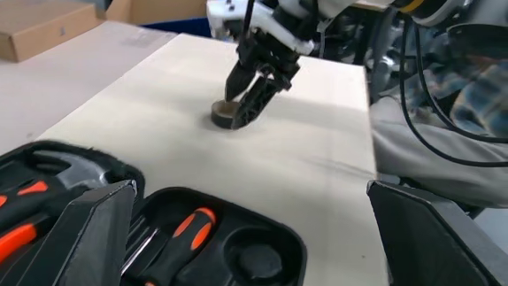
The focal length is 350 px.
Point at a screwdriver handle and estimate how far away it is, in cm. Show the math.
Pixel: (190, 235)
Edge pixels: (169, 241), (192, 258)
Size in pixels = √((192 - 169)² + (258 - 241)²) = 29 px
Real size ≈ 2.1 cm
Depth = focal length · real size / size in pixels = 350 · 2.1 / 29 = 25.3 cm
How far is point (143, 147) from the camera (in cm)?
39.2
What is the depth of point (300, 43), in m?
0.35
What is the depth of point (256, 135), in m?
0.44
